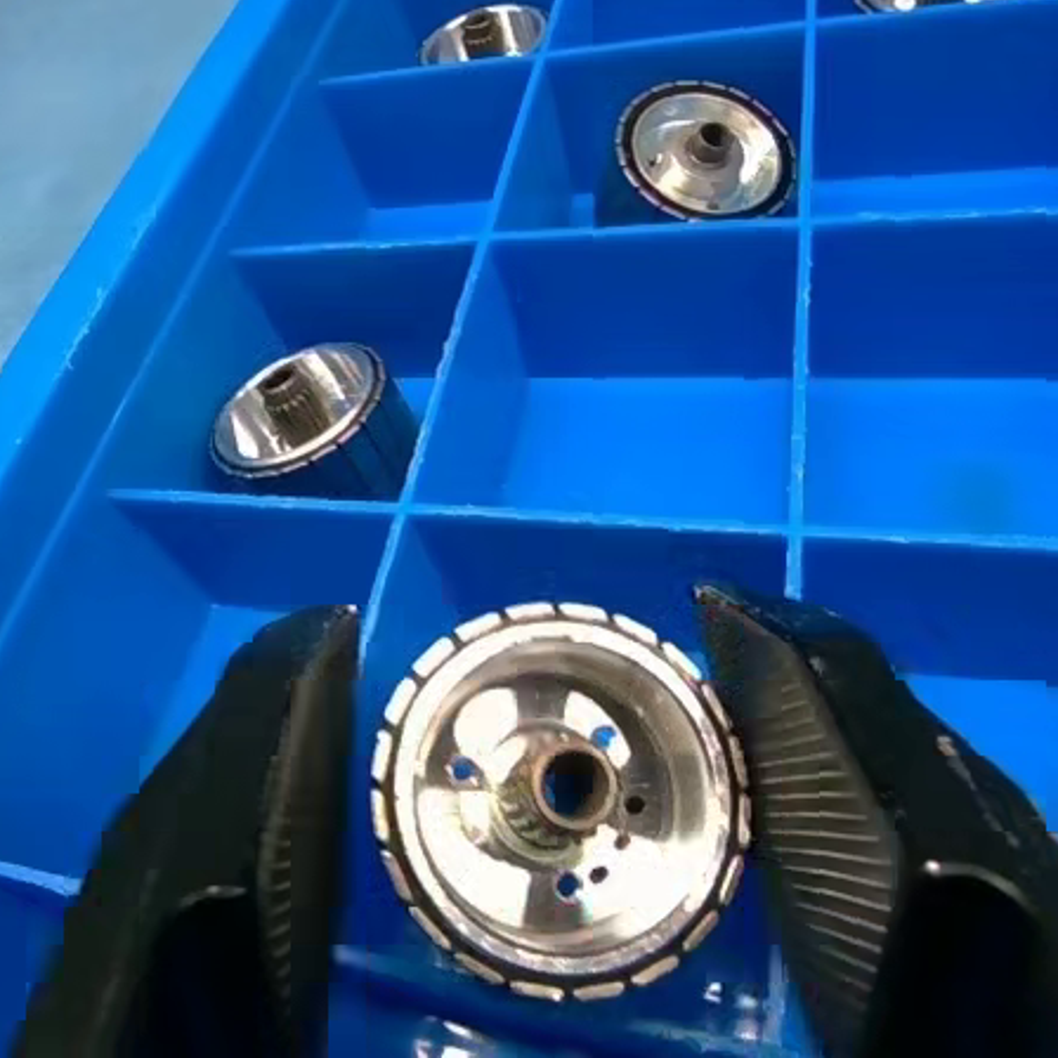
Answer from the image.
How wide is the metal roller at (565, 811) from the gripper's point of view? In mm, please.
It's about 38 mm across.
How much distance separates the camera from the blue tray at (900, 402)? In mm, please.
That's 171 mm.
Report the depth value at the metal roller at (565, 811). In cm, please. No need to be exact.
10 cm or so.
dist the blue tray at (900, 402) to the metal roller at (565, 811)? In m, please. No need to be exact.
I'd say 0.12 m.
